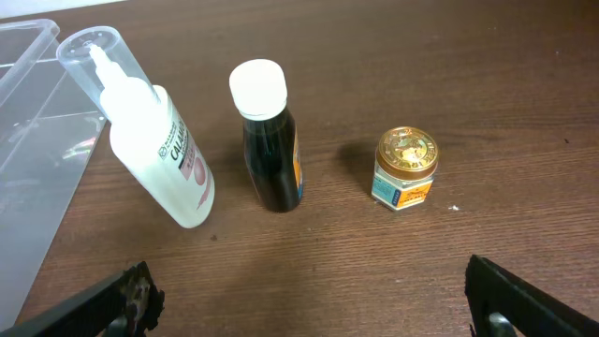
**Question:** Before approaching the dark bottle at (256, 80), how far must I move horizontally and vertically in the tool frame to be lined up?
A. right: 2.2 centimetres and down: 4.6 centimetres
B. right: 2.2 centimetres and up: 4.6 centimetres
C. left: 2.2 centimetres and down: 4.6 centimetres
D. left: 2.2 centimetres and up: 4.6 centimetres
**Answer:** D

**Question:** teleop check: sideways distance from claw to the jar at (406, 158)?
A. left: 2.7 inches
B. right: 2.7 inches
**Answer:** B

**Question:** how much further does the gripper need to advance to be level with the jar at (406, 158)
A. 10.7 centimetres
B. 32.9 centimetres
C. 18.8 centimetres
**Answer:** A

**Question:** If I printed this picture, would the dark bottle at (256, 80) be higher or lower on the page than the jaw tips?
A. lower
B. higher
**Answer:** B

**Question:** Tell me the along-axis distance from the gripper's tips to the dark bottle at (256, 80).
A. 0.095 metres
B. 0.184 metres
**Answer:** A

